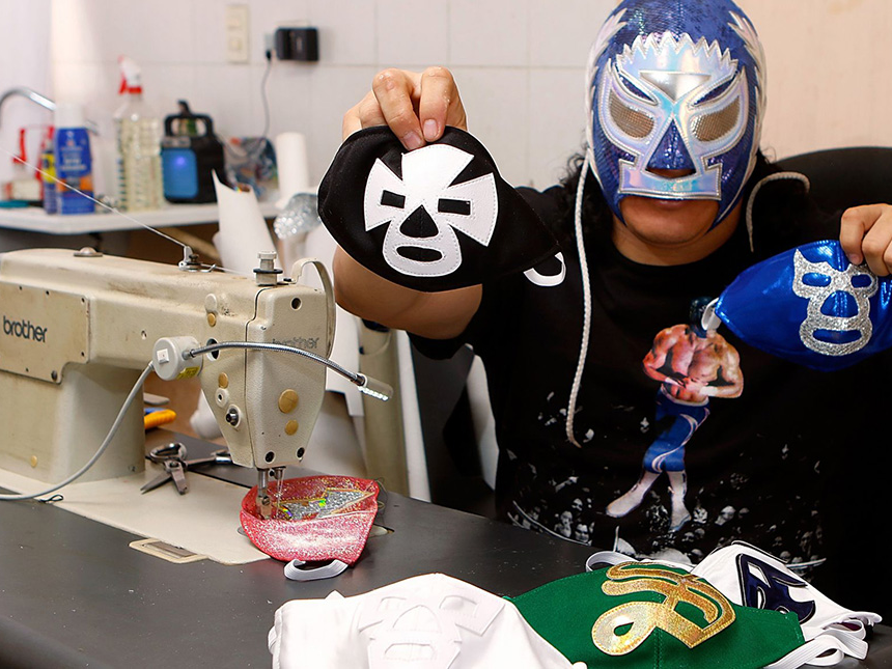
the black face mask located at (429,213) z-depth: 1.33 metres.
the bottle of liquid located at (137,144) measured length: 0.27 metres.
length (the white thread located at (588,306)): 0.28 metres.
